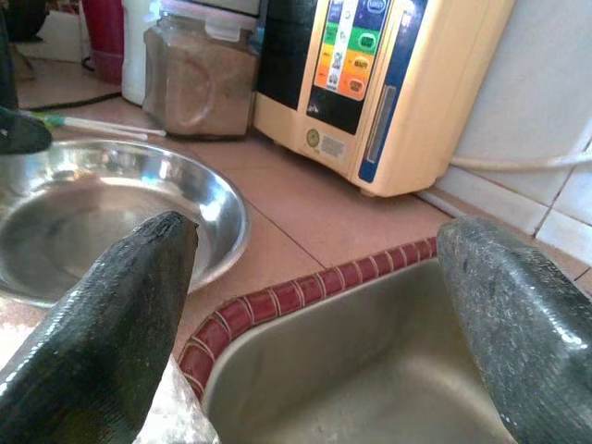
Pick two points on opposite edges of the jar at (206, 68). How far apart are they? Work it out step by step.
Actual size ~ 12.9 cm
Edges: (146, 66), (255, 70)
Apparent size = sqrt((255 - 146)**2 + (70 - 66)**2) = 109 px
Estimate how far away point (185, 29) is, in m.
0.388
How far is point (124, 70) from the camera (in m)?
0.514
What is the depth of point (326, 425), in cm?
31.1
